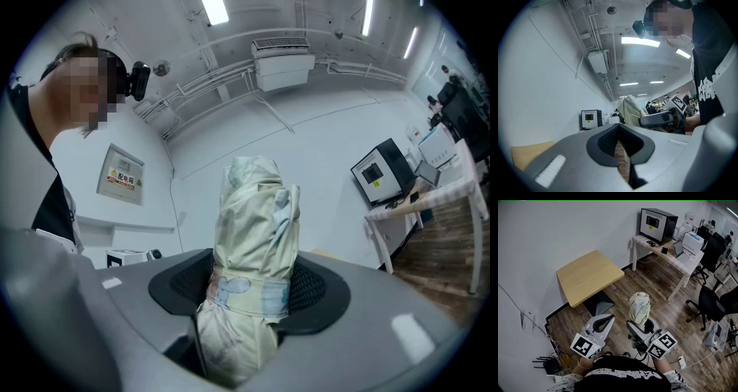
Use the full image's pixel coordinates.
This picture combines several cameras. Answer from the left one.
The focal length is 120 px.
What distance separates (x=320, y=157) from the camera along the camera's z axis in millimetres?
1163

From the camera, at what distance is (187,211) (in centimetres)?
129.8

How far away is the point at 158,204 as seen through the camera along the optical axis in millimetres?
1086

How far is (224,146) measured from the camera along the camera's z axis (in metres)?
1.472

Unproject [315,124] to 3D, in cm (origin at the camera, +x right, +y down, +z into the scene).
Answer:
(96.7, -94.9, 131.7)

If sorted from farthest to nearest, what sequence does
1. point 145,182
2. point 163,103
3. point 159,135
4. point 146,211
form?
point 159,135 > point 163,103 > point 145,182 > point 146,211

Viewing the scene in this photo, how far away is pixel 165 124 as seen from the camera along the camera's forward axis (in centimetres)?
148.3

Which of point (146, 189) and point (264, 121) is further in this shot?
point (264, 121)

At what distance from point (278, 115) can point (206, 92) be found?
3.819 feet

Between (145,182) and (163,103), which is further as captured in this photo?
(163,103)

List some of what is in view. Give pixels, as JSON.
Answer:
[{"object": "umbrella", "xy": [256, 261]}]

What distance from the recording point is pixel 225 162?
139.2 centimetres

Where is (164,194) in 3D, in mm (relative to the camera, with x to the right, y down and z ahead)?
(-979, 15, 1215)

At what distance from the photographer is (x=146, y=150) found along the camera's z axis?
116.9 cm

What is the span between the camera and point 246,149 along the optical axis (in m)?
1.391

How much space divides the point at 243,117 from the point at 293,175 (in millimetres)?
1182

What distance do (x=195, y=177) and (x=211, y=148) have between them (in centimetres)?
46.9

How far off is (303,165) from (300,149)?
0.731 ft
